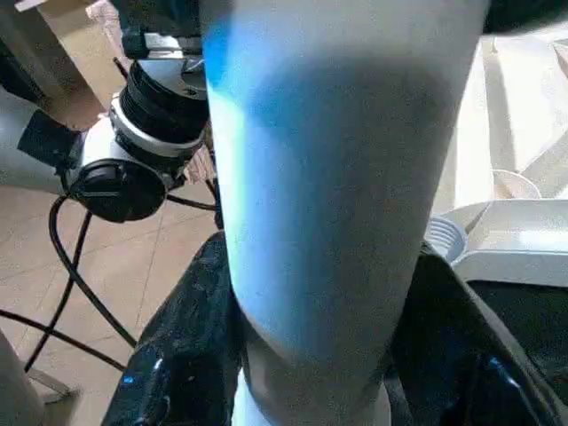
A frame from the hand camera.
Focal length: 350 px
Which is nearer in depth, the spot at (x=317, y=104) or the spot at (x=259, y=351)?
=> spot at (x=317, y=104)
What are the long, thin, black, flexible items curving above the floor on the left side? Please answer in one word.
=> Cables
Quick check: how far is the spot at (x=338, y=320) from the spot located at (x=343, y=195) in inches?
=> 1.1
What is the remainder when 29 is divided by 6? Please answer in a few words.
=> The remainder is 5
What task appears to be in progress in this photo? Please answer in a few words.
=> Gripping a white cylindrical part
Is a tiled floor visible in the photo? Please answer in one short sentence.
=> Yes, a tiled floor is visible.
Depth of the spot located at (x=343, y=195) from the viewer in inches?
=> 2.1
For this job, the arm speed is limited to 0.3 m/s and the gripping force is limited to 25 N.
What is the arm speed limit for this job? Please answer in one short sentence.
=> The arm speed limit is 0.3 m/s.
